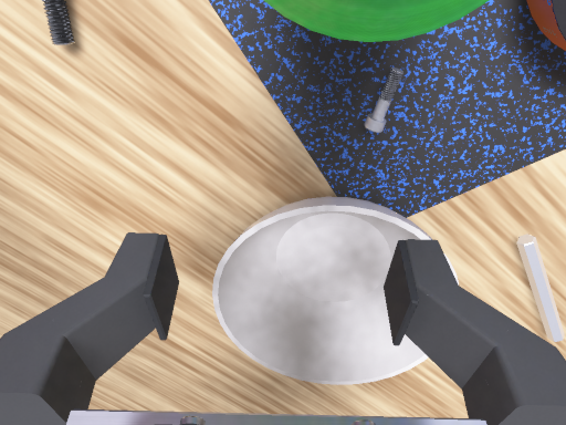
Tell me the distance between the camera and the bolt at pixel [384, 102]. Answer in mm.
199 millimetres
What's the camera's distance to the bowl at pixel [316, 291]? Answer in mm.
271 millimetres
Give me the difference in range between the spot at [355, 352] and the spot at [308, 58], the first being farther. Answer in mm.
65 millimetres
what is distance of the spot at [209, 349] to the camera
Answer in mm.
321 millimetres
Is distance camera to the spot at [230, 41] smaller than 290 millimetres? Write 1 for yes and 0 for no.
1
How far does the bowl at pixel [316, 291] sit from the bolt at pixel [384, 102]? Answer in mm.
125 millimetres
